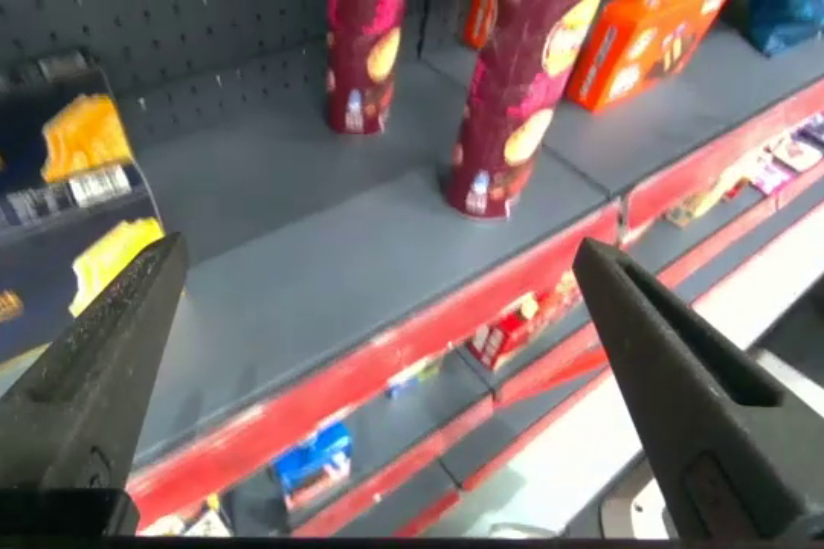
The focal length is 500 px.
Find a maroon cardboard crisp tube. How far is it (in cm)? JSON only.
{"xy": [530, 52], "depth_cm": 31.9}
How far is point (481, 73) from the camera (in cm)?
34.9
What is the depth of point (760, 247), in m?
1.544
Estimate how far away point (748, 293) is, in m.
1.480
